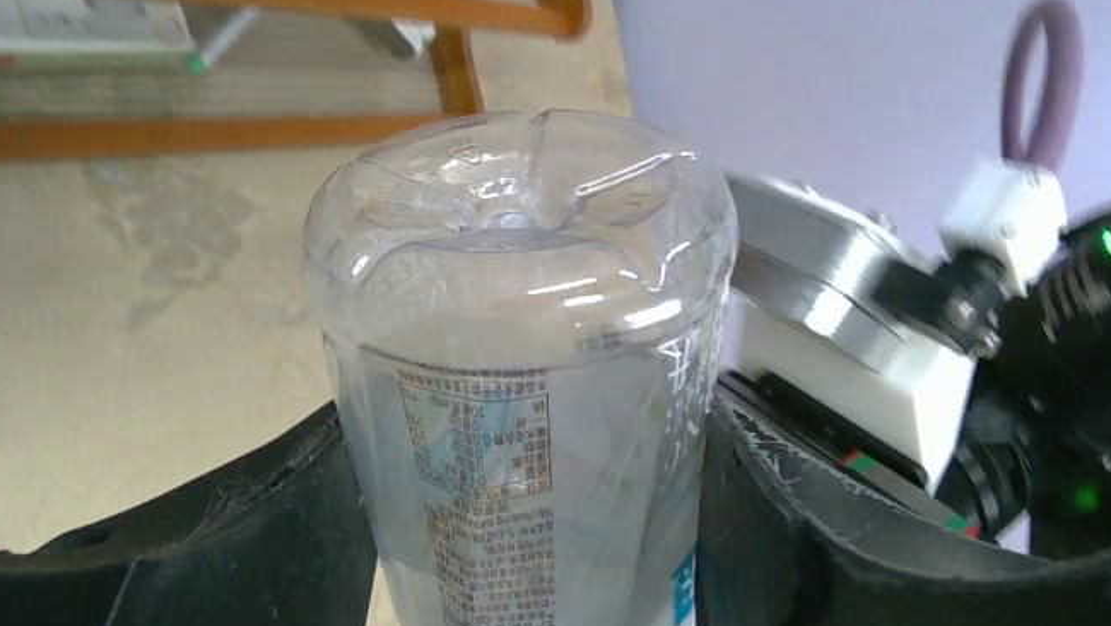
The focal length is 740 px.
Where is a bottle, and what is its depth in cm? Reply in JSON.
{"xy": [522, 240], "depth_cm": 10.8}
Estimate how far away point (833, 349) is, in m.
0.158
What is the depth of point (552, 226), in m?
0.113
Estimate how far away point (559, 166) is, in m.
0.124
